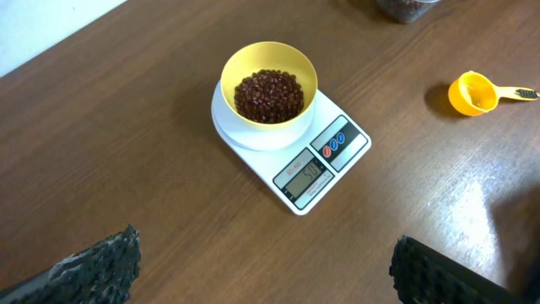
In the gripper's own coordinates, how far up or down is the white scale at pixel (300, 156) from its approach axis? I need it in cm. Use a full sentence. The up/down offset of the white scale at pixel (300, 156) from the tool axis, in the tool frame, is 9.8 centimeters down.
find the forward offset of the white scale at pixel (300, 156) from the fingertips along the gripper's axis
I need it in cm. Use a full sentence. The along-axis distance from the fingertips to the white scale at pixel (300, 156) works out to 26.2 centimeters.
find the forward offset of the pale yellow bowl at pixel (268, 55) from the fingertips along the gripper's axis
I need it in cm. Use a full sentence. The along-axis distance from the fingertips to the pale yellow bowl at pixel (268, 55) works out to 32.2 centimeters.
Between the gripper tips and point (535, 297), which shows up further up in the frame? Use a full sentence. The gripper tips are further up in the frame.
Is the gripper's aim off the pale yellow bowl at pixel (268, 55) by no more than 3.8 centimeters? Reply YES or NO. YES
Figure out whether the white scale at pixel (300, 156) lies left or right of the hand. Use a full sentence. To center on the white scale at pixel (300, 156), the arm must translate right.
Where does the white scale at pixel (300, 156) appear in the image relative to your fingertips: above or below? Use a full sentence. In the image, the white scale at pixel (300, 156) is above the fingertips.
